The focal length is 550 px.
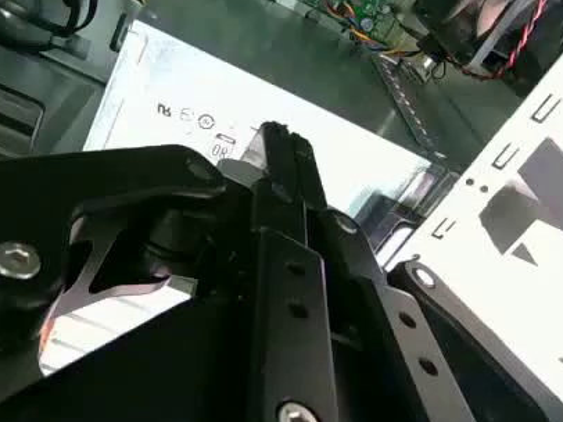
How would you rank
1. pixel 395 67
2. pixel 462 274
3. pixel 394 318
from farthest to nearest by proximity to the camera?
pixel 462 274 → pixel 395 67 → pixel 394 318

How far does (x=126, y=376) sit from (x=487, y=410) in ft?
0.204

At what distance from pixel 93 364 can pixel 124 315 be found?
0.210 meters

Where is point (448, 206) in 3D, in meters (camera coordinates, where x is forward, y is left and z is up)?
(0.225, -0.066, 0.002)

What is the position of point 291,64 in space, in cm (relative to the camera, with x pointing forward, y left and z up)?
(24.5, -0.4, 6.6)

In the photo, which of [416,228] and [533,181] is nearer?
[416,228]

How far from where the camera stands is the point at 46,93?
0.312 m

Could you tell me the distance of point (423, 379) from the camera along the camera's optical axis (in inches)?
3.14

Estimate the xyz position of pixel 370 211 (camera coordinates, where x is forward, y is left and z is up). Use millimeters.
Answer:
(241, -38, 0)

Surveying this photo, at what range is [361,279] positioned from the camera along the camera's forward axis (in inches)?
4.01

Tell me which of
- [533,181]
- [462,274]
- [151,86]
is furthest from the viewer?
[462,274]

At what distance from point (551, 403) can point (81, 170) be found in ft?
0.290

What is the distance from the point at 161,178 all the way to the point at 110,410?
52 mm

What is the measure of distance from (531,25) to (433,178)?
0.228ft

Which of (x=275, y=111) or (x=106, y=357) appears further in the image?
(x=275, y=111)

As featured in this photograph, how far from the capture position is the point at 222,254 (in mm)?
112

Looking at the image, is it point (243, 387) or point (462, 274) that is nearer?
point (243, 387)

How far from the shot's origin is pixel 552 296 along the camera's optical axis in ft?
1.622

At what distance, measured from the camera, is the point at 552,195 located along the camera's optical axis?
14.33 inches

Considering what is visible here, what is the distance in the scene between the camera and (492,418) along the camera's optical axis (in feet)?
0.314

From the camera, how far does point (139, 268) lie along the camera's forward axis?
114mm

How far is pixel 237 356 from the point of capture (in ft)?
0.254
